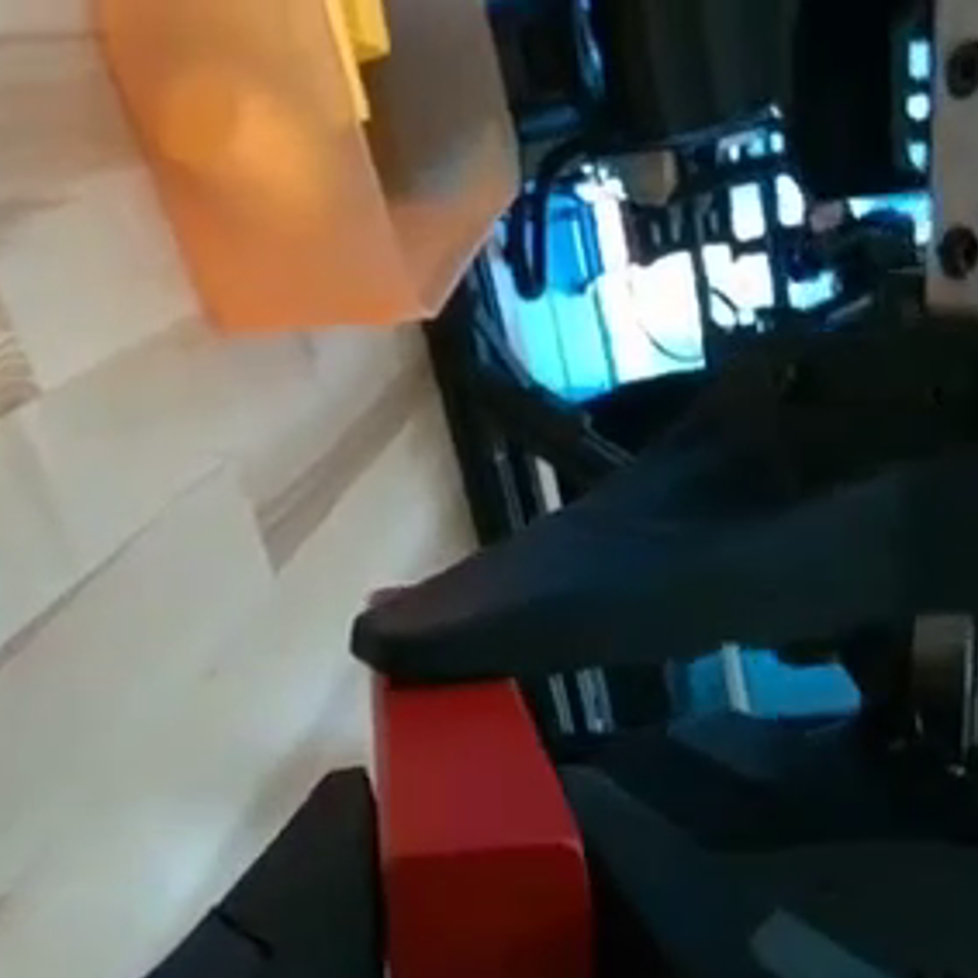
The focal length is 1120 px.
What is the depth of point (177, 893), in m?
0.30
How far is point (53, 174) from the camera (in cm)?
28.4
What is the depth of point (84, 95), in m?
0.30
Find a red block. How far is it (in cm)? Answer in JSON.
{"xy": [485, 865], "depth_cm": 7.8}
